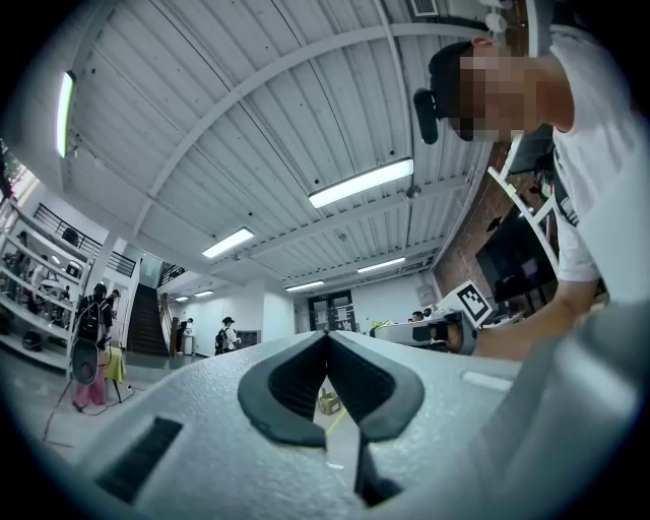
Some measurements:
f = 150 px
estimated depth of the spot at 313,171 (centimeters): 184
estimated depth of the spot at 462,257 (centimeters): 280
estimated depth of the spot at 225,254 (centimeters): 325
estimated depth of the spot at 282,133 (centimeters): 138
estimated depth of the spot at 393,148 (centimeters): 161
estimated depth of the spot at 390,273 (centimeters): 478
